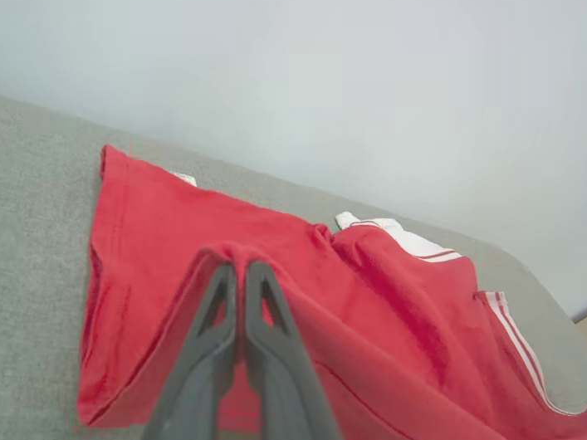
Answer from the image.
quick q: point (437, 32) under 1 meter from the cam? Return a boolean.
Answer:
true
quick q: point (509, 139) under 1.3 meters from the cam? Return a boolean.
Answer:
true
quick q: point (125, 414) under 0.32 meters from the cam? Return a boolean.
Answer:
true
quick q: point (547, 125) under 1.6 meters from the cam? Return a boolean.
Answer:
true
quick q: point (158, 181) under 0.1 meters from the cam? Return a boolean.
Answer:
false
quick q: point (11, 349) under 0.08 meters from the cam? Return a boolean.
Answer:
false
